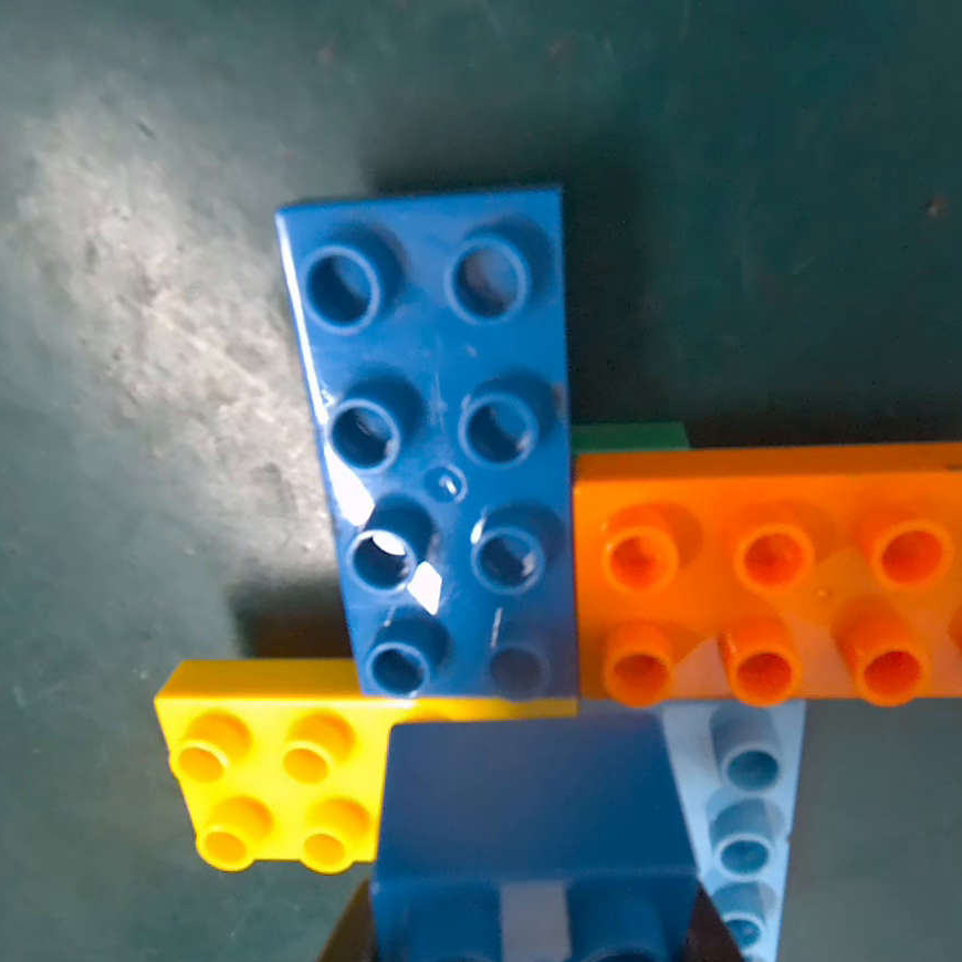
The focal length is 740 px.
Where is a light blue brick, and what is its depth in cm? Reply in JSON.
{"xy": [749, 814], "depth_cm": 11.5}
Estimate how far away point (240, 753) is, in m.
0.118
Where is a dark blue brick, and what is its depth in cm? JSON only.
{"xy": [434, 438], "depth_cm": 9.4}
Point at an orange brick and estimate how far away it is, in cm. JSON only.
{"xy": [837, 576], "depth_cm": 9.9}
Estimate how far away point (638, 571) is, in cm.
9.9
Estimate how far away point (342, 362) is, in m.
0.092
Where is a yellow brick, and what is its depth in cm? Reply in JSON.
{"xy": [268, 764], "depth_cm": 12.0}
